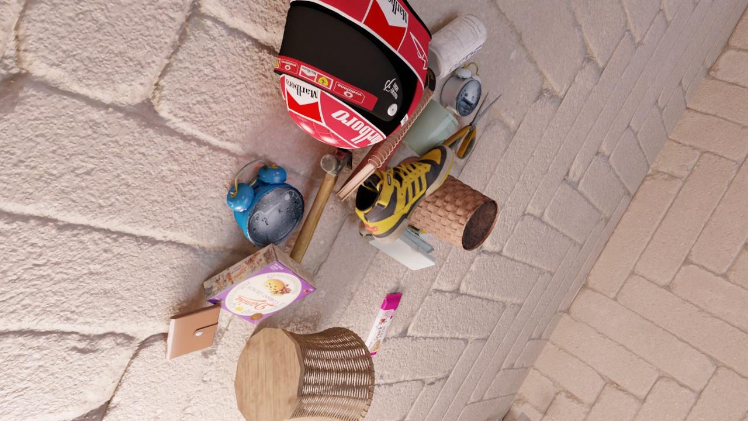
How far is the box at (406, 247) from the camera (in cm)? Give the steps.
Opposite edges: (369, 239), (434, 264)
True size ≈ 15.9 cm
Apparent size = √((434 - 369)² + (264 - 239)²) = 70 px
Focal length ≈ 540 px
Distance = focal length · true size / apparent size = 540 · 15.9 / 70 = 122.7 cm
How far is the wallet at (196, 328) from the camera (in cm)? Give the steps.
Opposite edges: (219, 304), (167, 358)
True size ≈ 13.0 cm
Apparent size = √((219 - 167)² + (358 - 304)²) = 75 px
Distance = focal length · true size / apparent size = 540 · 13.0 / 75 = 93.6 cm
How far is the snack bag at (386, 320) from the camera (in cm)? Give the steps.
Opposite edges: (396, 293), (370, 354)
True size ≈ 17.8 cm
Apparent size = √((396 - 370)² + (354 - 293)²) = 66 px
Distance = focal length · true size / apparent size = 540 · 17.8 / 66 = 145.6 cm
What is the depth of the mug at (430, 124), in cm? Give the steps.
Opposite edges: (448, 109), (414, 152)
True size ≈ 11.4 cm
Apparent size = √((448 - 414)² + (152 - 109)²) = 55 px
Distance = focal length · true size / apparent size = 540 · 11.4 / 55 = 111.9 cm
